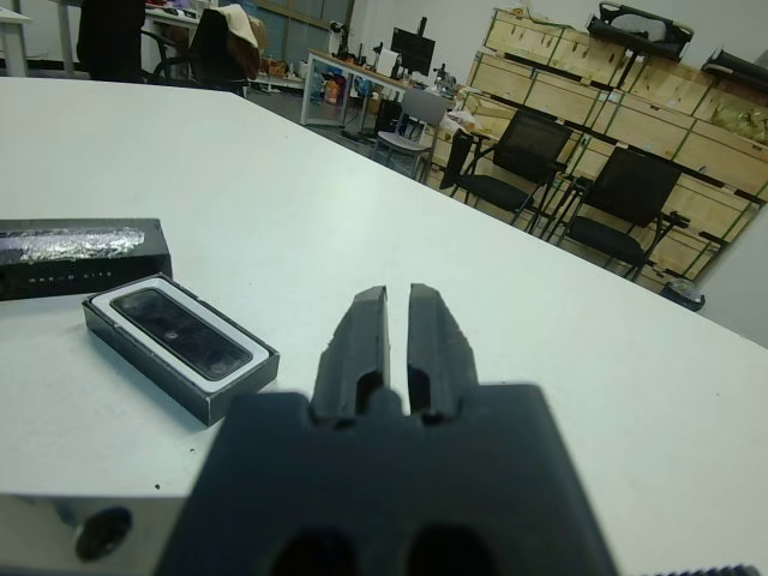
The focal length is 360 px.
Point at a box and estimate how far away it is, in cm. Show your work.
Location: (155, 373)
Opposite edges: (148, 377), (208, 305)
Apparent span = √((208 − 148)² + (377 − 305)²) = 94 px
Physical span ≈ 5.1 cm
Distance from the camera = focal length × physical span ÷ apparent span = 360 × 5.1 ÷ 94 = 19.5 cm
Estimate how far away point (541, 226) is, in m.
2.730
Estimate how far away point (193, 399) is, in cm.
17.7
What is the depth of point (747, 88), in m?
2.106
